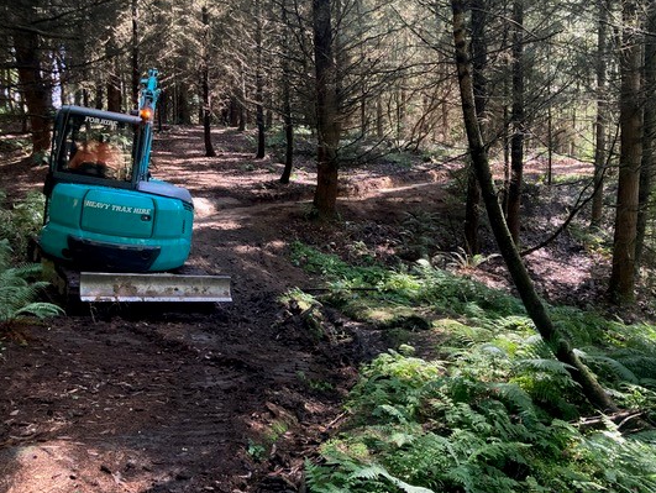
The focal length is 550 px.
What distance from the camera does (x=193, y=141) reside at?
31.2 meters

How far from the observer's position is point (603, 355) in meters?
7.06

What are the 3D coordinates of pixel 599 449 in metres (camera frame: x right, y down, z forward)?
(2.12, 1.58, 4.35)

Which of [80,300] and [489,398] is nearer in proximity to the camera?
[489,398]

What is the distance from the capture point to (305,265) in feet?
42.0

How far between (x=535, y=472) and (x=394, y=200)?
633 inches

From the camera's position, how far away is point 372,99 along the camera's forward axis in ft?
44.2

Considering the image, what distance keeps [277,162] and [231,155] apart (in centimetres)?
284

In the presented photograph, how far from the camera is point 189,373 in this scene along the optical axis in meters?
5.80

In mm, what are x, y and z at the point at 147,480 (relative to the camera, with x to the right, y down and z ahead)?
(-1259, 1629, 3772)

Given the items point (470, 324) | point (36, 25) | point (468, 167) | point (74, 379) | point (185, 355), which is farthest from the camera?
point (468, 167)

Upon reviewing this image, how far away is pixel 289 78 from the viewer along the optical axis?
15060 mm

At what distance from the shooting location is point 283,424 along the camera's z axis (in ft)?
16.2

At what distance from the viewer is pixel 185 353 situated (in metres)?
6.33

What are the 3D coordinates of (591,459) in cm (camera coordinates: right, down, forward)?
(208, 168, 441)

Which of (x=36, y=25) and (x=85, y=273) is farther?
(x=36, y=25)

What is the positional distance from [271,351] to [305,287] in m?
4.12

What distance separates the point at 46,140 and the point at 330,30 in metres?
12.8

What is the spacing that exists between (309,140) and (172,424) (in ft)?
86.8

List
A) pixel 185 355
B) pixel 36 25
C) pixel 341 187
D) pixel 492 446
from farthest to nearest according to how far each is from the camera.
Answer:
pixel 341 187, pixel 36 25, pixel 185 355, pixel 492 446

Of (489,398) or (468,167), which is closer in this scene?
(489,398)

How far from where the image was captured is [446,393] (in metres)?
5.40

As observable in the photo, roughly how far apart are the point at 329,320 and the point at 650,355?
4.37 m
